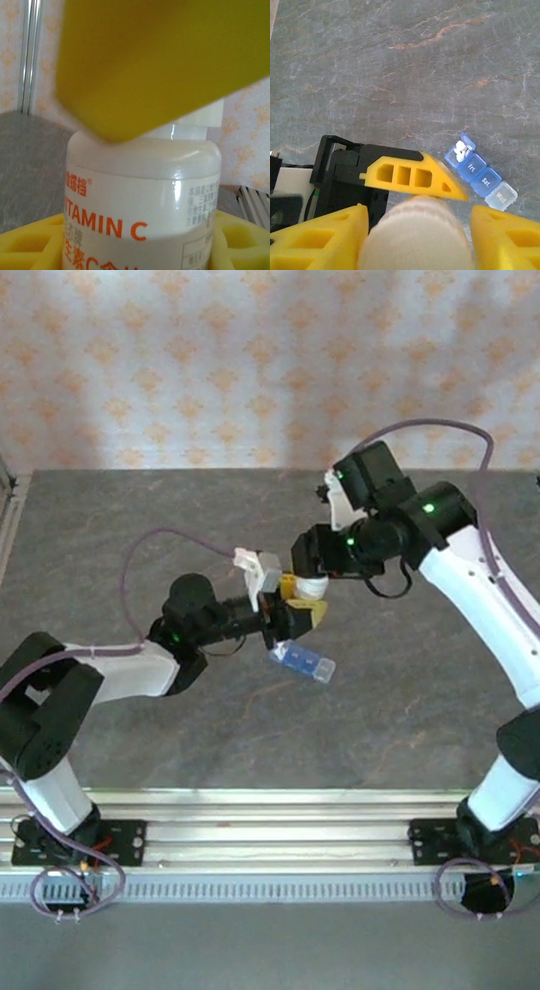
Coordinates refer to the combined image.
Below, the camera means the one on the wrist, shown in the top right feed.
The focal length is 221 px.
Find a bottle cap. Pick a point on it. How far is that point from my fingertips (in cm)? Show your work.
Where the fingertips would meet: pixel (420, 215), depth ≈ 9.3 cm
Bottle cap: pixel (417, 239), depth ≈ 7.3 cm
Forward = object depth - fingertip depth = 7.3 - 9.3 = -2.0 cm
Right of the fingertips ≈ -0.1 cm
Down from the fingertips ≈ 0.0 cm
Total distance = √(forward² + right² + down²) = √((-2.0)² + (-0.1)² + 0.0²) = 2.0 cm
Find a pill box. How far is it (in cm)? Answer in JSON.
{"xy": [479, 175], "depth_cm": 31.8}
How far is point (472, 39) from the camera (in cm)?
35.0
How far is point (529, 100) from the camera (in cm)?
31.5
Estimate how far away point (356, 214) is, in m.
0.080
